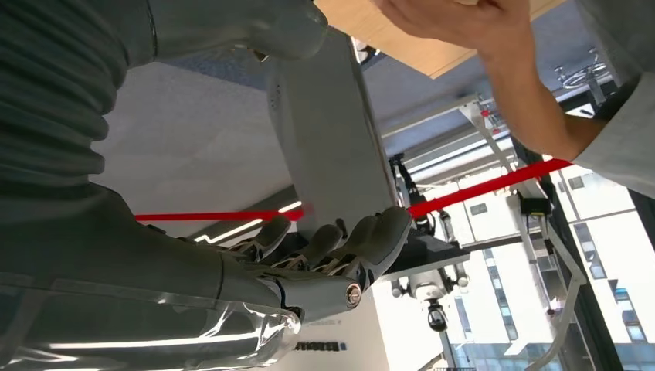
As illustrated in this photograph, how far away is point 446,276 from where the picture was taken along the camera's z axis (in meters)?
2.606
